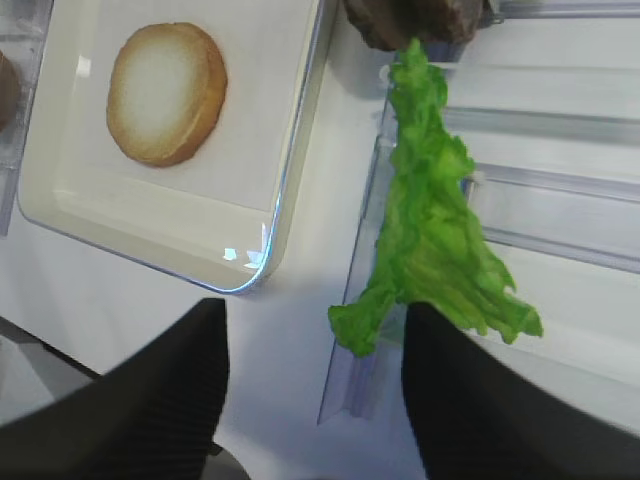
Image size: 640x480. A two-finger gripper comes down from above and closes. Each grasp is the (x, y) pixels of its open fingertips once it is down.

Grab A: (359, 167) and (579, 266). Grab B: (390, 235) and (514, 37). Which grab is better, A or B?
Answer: A

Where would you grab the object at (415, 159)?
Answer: [[363, 194], [586, 299]]

